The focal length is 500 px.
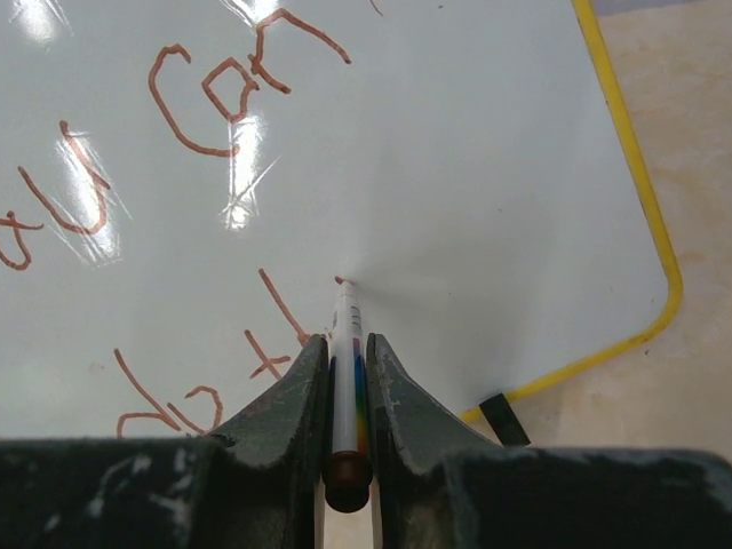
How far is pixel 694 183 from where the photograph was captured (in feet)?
0.93

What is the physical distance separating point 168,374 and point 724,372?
26.7cm

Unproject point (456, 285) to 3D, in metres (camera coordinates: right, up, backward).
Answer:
(0.041, -0.005, -0.221)

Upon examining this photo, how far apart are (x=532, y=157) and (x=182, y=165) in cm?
14.4

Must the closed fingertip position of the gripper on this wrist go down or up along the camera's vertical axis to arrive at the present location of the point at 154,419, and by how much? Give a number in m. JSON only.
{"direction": "down", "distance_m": 0.050}

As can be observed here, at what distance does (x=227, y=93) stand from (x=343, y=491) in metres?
0.16

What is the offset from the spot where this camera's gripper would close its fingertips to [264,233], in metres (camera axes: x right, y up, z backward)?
(-0.039, 0.039, -0.065)

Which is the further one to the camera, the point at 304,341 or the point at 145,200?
the point at 304,341

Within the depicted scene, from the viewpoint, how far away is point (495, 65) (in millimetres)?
191

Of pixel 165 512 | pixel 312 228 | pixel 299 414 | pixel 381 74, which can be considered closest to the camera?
pixel 165 512

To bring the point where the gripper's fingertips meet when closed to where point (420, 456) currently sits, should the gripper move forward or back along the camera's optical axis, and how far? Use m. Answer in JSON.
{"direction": "back", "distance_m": 0.085}

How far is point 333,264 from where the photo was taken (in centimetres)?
21.8

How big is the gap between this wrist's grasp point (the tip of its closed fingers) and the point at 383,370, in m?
0.04

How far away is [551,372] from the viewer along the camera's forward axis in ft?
0.77

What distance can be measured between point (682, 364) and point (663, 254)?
0.215 feet

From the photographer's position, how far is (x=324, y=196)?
0.21m

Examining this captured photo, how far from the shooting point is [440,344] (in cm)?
23.1

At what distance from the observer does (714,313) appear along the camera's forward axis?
0.25m

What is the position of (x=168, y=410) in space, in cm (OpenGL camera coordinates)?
(-9.7, -6.7, -24.2)

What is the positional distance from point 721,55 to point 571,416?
0.26 m

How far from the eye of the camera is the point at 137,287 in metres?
0.22

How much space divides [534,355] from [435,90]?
0.13 meters

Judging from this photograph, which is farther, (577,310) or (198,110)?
(577,310)

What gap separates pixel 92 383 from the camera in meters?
0.24

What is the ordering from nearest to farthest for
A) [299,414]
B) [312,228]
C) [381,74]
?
[299,414] → [381,74] → [312,228]

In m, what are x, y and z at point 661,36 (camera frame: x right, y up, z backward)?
(0.204, 0.165, -0.339)

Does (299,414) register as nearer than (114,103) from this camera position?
Yes
